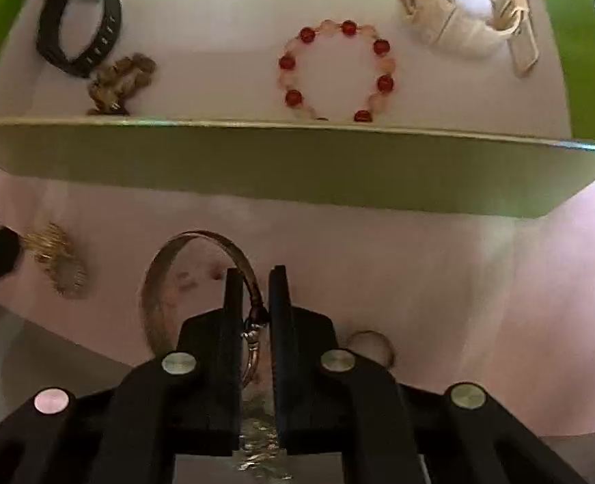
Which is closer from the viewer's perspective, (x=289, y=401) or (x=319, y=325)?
(x=289, y=401)

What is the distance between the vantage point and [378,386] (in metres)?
0.08

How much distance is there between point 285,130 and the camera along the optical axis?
0.10 meters

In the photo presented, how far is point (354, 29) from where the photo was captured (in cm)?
18.0

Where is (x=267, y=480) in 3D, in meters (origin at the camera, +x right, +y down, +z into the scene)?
(-0.010, 0.098, 0.153)

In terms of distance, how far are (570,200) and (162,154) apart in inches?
6.51

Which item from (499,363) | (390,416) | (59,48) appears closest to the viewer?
(390,416)

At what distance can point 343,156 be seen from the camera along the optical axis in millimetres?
116

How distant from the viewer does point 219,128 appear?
4.14 inches

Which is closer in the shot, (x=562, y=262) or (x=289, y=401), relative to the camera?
(x=289, y=401)

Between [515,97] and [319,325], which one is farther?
[515,97]

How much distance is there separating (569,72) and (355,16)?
0.11 metres

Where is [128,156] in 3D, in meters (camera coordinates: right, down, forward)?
(-0.060, -0.029, 0.137)

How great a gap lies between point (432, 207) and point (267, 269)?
69 mm

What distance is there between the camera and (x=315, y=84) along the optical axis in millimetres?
180

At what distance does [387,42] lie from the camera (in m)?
0.17

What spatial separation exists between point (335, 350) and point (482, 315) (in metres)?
0.09

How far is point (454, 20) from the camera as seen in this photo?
0.482ft

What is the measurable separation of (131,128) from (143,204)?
0.08m

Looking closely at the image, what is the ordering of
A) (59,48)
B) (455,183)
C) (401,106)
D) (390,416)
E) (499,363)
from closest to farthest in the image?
(390,416) < (455,183) < (499,363) < (401,106) < (59,48)

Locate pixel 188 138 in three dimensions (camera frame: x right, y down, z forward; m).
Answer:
(-0.031, -0.029, 0.114)

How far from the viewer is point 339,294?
0.537 feet

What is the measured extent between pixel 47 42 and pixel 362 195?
203 mm
